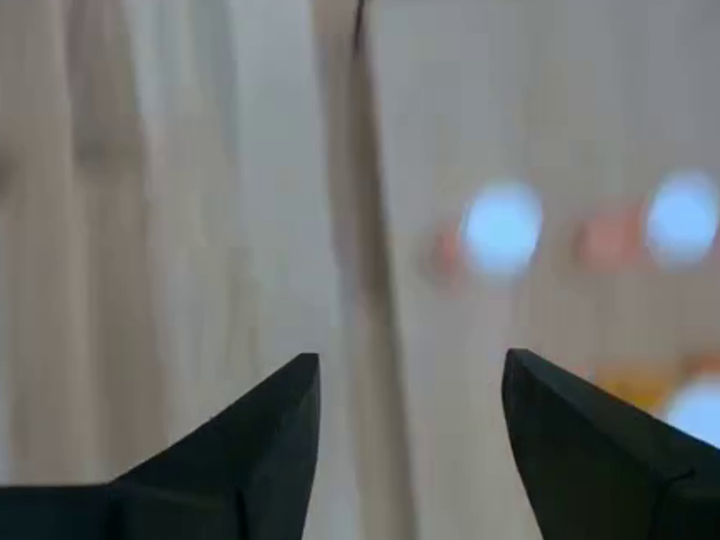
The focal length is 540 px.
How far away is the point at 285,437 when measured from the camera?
7.6 cm

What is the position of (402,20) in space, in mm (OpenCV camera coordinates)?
(20, -117, 258)

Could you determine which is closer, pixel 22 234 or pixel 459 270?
pixel 459 270

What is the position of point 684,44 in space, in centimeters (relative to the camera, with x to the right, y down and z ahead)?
(16.0, -11.2, 26.8)

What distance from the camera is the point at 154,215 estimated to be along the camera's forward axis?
0.28m

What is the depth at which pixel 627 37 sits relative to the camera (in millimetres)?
266

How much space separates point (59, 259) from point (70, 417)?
81 millimetres

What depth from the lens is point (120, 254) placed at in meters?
0.28

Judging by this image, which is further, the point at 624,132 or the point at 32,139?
the point at 32,139

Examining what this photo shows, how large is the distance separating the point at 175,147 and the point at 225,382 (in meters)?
0.13

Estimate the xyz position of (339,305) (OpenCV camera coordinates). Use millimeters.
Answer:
(-11, 19, 287)

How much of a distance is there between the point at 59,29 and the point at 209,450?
30.6 cm

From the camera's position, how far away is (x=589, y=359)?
0.814 feet

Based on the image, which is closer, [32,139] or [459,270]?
[459,270]

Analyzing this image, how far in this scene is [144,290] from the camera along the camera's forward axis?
28.0 centimetres

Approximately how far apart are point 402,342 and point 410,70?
4.98 inches

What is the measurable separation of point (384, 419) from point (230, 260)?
0.380 ft

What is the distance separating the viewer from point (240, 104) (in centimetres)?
29.4

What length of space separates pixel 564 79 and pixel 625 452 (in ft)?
0.78

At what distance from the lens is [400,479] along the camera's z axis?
0.28 meters

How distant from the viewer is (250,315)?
28.3cm
